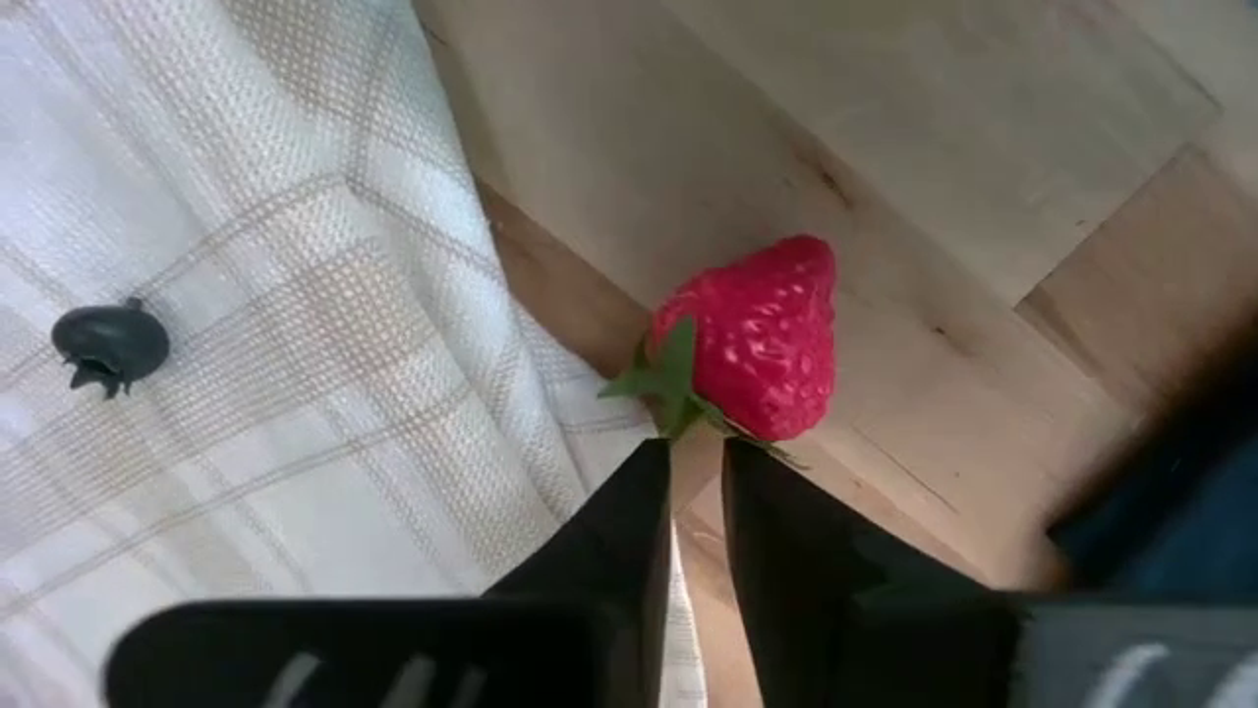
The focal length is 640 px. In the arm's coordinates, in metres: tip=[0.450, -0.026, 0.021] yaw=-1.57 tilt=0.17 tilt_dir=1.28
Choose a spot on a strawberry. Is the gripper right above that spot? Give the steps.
Strawberry: pixel (736, 356)
Where the gripper would land: (712, 410)
Gap right in the picture ≈ 0.004 m
Gap up in the picture ≈ 0.020 m
Picture right, in the arm's axes = (cos(yaw), sin(yaw)) = (cos(-1.57), sin(-1.57)) = (0.001, -1.000)
Picture up, in the arm's axes = (-sin(yaw), cos(yaw)) = (1.000, 0.001)
Move = gap right × picture right + gap up × picture up = 0.004 × (0.001, -1.000) + 0.020 × (1.000, 0.001) = (0.020, -0.004) m
Goal = tip + move = (0.450, -0.026) + (0.020, -0.004) = (0.470, -0.030) m
Length of the move = √(0.020² + (-0.004)²) = 0.02040 m
Lined up (within 0.02 m)? 0.02040 ≥ 0.02, so no
